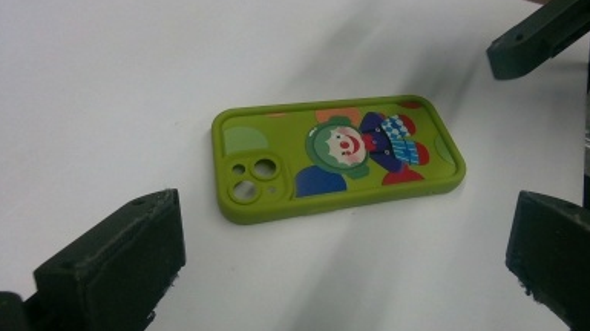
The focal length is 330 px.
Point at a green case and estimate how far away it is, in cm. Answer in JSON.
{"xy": [311, 158], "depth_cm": 19.6}
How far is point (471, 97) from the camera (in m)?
0.260
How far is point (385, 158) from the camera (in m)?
0.203
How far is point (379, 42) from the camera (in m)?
0.285
